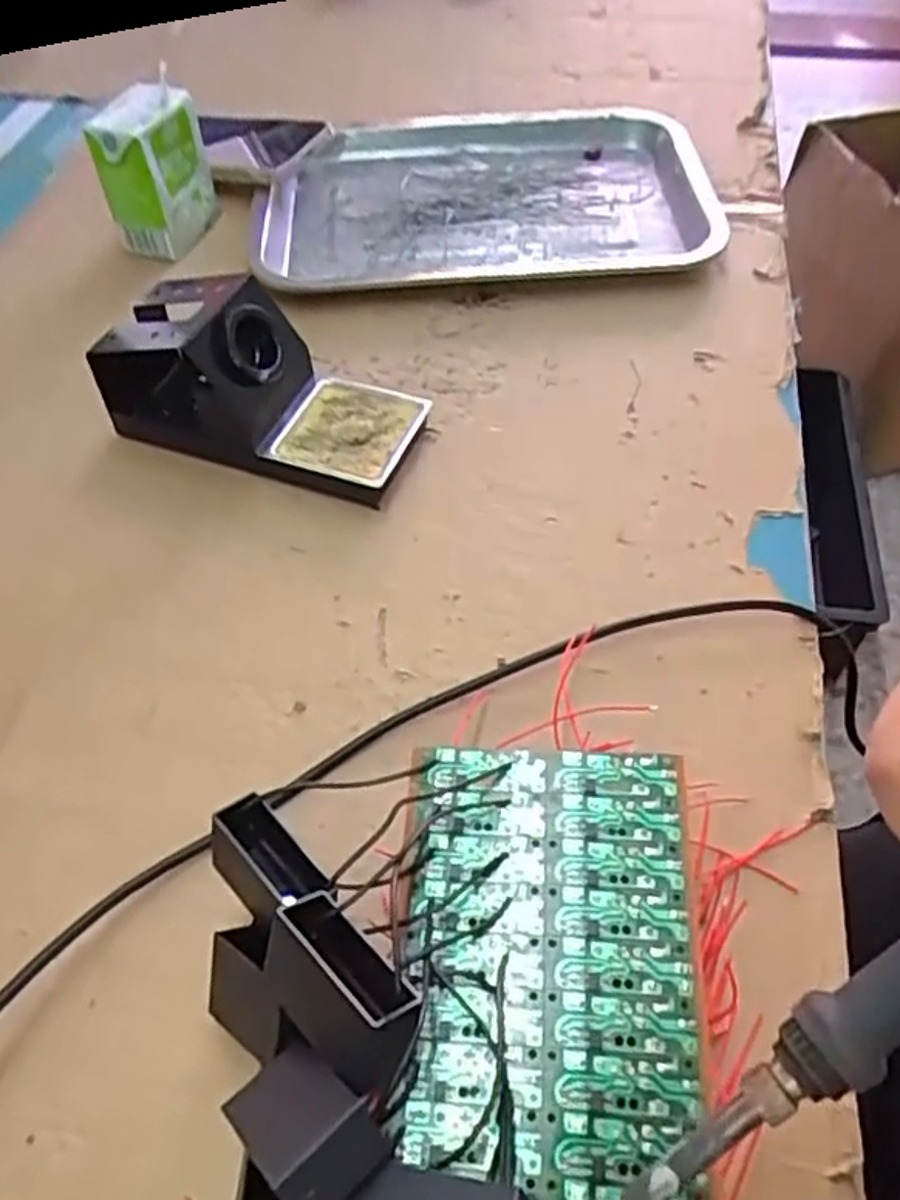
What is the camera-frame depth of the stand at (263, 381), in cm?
46.7
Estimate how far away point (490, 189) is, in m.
0.605
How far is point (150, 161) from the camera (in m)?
0.554
